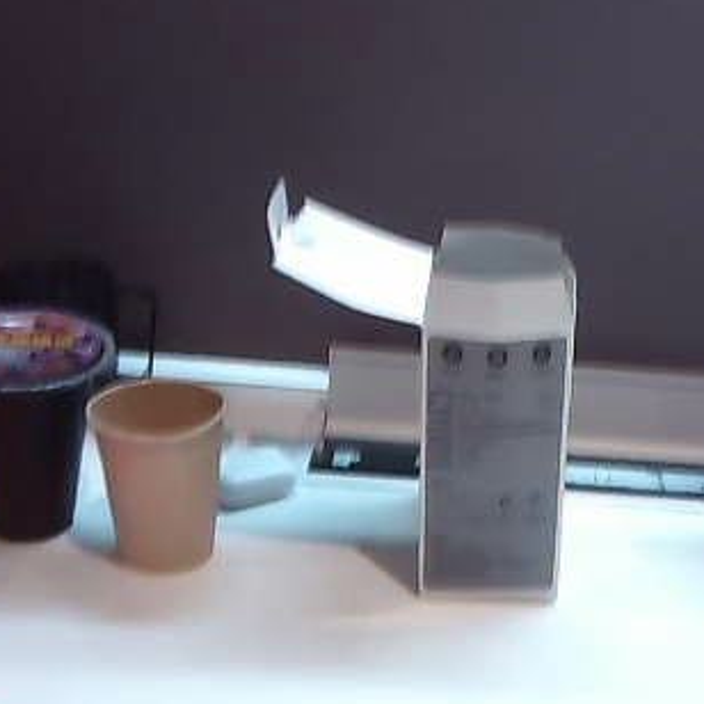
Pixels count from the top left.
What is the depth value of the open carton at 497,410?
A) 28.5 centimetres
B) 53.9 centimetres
B) 53.9 centimetres
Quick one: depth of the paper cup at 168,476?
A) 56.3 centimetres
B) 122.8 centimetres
A) 56.3 centimetres
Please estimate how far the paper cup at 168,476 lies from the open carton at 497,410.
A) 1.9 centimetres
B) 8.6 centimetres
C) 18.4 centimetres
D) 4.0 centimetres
C) 18.4 centimetres
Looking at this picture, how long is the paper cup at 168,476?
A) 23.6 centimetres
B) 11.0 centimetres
B) 11.0 centimetres
